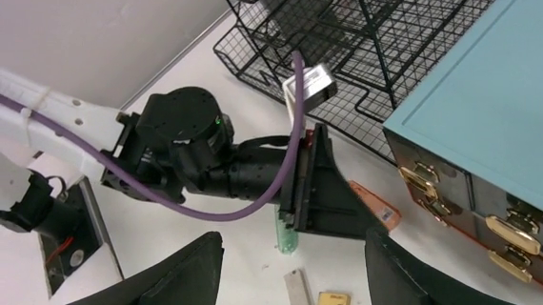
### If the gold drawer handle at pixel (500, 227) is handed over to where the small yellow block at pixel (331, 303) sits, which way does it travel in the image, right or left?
left

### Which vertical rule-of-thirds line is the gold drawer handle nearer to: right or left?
right

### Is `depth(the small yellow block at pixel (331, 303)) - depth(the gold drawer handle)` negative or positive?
positive

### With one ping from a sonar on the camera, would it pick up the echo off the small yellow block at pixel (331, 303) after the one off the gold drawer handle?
yes

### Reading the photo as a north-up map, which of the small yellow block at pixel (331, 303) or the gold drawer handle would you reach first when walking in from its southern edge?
the small yellow block

